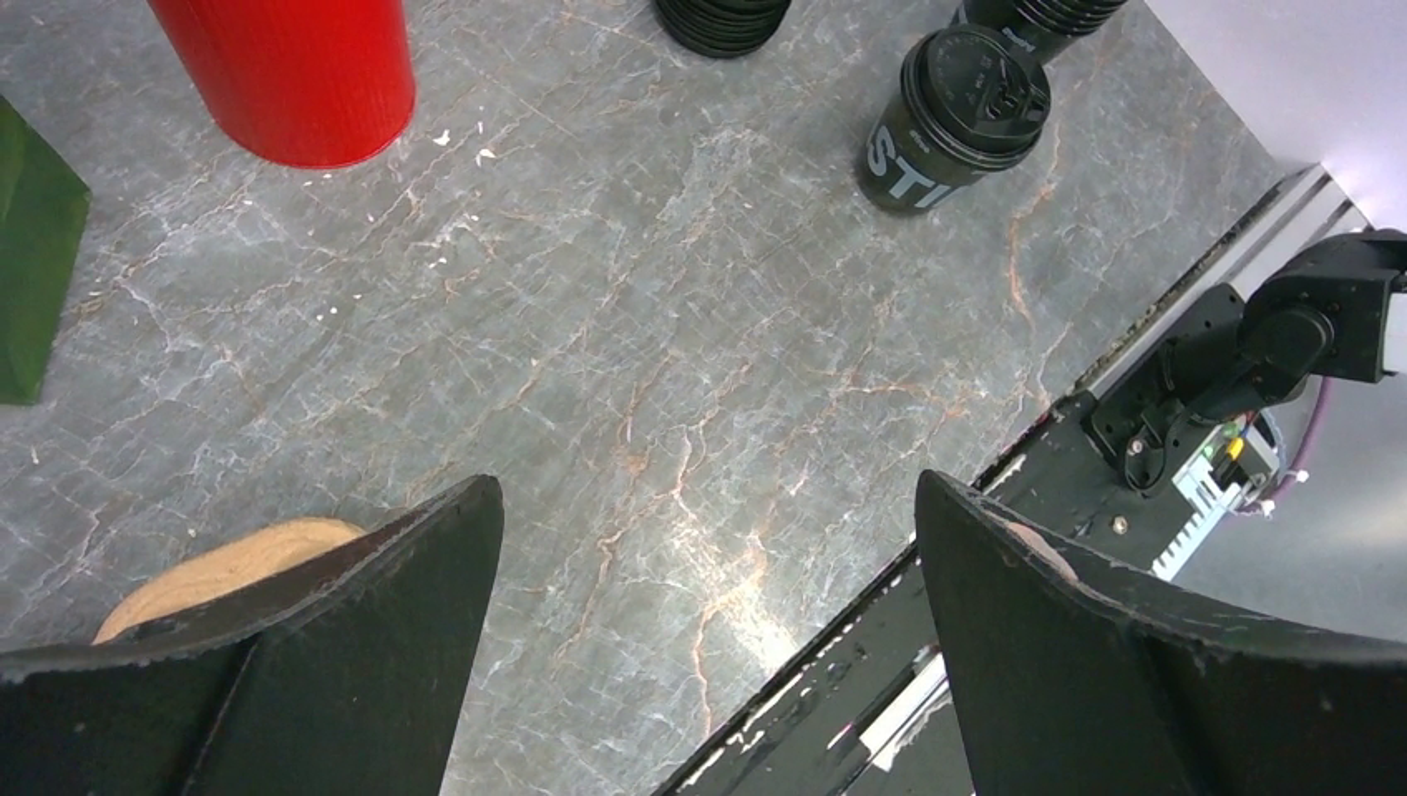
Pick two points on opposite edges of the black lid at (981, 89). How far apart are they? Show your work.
True size: about 7.9 cm
Opposite edges: (924, 51), (1041, 129)
Apparent size = sqrt((1041 - 924)^2 + (129 - 51)^2) = 141 px
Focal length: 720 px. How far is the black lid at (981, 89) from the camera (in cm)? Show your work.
Distance = focal length * true size / apparent size = 720 * 7.9 / 141 = 40.3 cm
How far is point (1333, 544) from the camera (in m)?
0.519
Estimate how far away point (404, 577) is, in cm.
10.1
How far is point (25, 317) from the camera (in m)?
0.306
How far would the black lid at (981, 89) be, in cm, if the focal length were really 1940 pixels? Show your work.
Distance = focal length * true size / apparent size = 1940 * 7.9 / 141 = 108.7 cm
